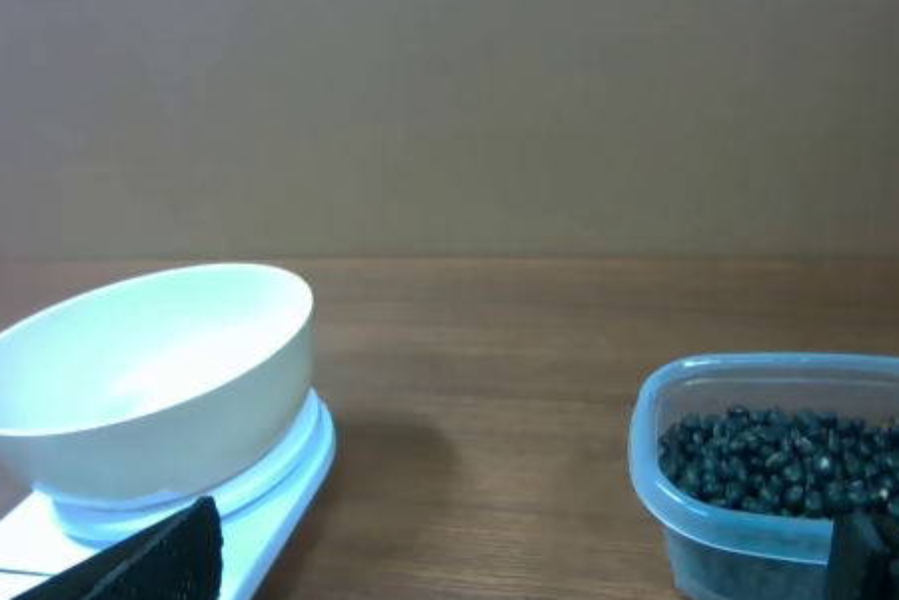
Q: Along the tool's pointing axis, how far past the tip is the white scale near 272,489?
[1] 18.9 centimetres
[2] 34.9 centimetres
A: 1
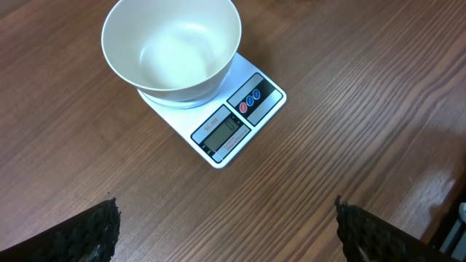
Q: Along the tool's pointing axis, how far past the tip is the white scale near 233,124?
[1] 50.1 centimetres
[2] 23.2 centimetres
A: 2
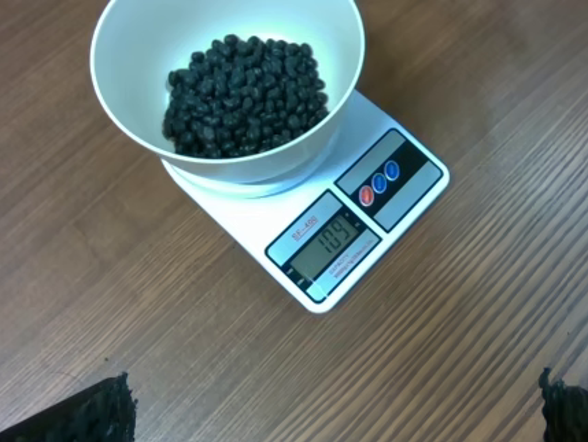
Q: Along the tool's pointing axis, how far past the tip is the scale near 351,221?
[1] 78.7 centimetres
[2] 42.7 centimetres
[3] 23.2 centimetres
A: 3
